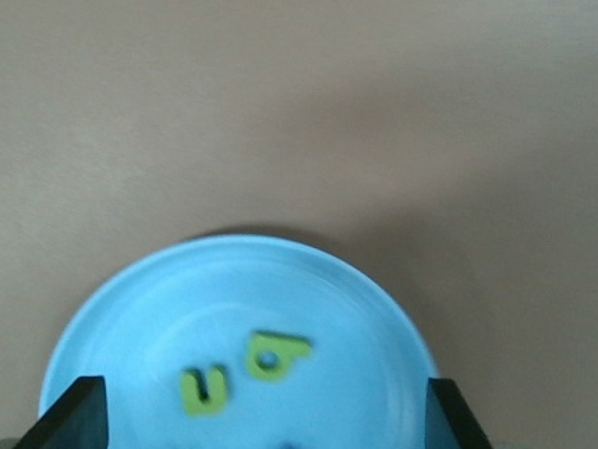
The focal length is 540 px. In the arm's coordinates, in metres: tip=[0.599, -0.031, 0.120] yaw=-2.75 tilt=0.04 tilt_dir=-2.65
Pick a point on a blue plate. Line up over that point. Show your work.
Blue plate: pixel (241, 282)
Where the gripper would land: (272, 304)
Gap right in the image ≈ -0.016 m
Gap up in the image ≈ 0.012 m
Image right, in the arm's axes = (cos(yaw), sin(yaw)) = (cos(-2.75), sin(-2.75)) = (-0.924, -0.382)
Image up, in the arm's axes = (-sin(yaw), cos(yaw)) = (0.382, -0.924)
Move = gap right × image right + gap up × image up = -0.016 × (-0.924, -0.382) + 0.012 × (0.382, -0.924) = (0.019, -0.005) m
New position = tip + move = (0.599, -0.031) + (0.019, -0.005) = (0.618, -0.036) m
Length of the move = √(0.019² + (-0.005)²) = 0.01965 m
Lined up before the move (within 0.02 m)? 0.01965 < 0.02, so yes
